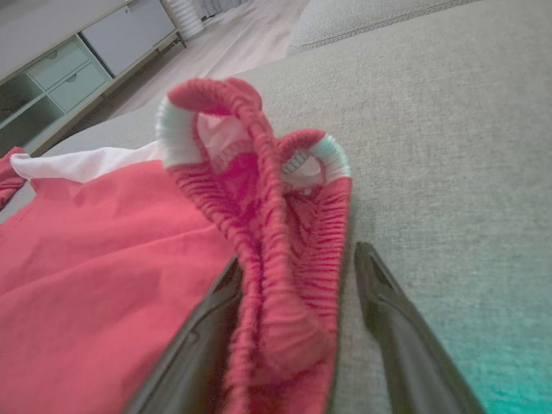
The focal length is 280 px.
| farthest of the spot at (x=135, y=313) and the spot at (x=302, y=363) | the spot at (x=135, y=313) |
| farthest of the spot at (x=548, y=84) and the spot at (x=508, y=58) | the spot at (x=508, y=58) |
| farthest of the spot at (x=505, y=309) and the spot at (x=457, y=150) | the spot at (x=457, y=150) |
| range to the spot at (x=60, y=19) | 2.162m |
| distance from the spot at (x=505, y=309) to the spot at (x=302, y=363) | 0.056m |
